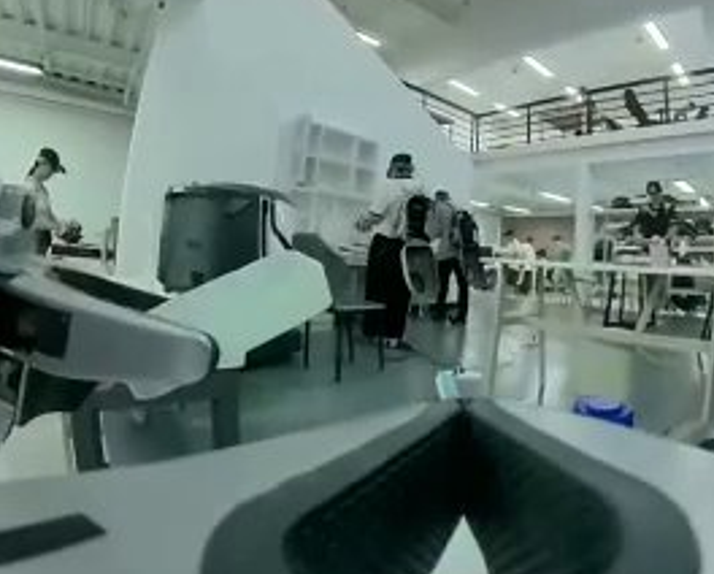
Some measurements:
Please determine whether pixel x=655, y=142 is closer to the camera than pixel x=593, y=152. Yes
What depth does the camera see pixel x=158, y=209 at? 2.52 m
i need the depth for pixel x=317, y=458 0.09 m
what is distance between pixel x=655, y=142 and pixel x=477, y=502 5.60 m
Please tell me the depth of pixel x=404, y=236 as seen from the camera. 3.06 m
